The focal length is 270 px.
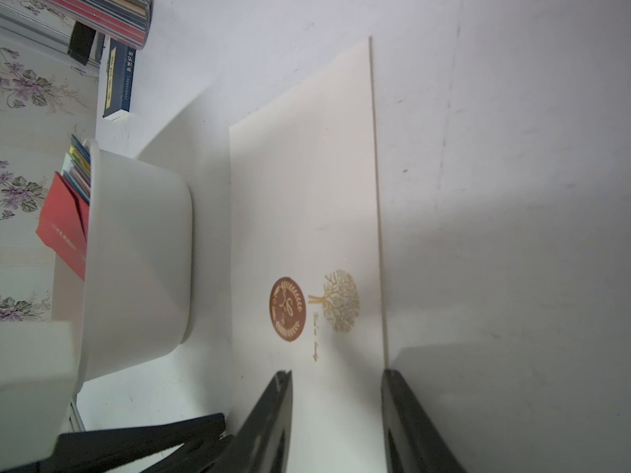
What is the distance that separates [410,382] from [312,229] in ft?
0.23

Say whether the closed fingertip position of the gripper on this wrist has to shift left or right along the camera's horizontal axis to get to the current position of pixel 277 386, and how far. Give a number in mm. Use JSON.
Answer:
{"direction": "left", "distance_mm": 18}

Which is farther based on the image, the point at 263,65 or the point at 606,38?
the point at 263,65

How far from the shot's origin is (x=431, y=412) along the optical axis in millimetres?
86

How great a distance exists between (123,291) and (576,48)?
0.767 feet

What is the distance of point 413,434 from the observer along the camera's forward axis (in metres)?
0.07

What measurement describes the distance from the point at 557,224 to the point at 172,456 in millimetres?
202

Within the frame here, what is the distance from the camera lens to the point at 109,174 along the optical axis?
7.01 inches

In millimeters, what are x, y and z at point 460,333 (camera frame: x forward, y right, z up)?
(81, 46, -28)

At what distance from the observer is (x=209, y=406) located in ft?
0.63

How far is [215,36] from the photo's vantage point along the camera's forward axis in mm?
217

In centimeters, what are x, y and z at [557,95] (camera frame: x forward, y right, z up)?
(6.7, 6.5, 3.5)

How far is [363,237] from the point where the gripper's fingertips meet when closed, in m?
0.05

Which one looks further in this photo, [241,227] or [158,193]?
[158,193]

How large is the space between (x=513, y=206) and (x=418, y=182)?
0.097 ft

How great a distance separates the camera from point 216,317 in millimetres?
190

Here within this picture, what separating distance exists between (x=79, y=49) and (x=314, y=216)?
23.39 inches

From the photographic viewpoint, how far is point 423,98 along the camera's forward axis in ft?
0.30

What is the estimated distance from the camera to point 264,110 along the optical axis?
0.16 metres

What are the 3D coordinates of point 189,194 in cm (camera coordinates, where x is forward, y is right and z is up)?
(22.4, -10.2, 3.2)

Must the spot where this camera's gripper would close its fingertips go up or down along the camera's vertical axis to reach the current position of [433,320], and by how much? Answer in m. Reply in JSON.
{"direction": "up", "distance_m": 0.024}

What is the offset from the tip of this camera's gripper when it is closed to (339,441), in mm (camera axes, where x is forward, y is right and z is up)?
(17, 4, -31)

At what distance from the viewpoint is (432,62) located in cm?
9.1

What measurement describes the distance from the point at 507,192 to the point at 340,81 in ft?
0.28

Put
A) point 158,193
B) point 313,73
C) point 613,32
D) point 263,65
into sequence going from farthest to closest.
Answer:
point 158,193 → point 263,65 → point 313,73 → point 613,32

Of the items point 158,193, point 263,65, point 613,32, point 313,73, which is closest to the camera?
point 613,32

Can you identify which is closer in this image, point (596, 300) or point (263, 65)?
point (596, 300)
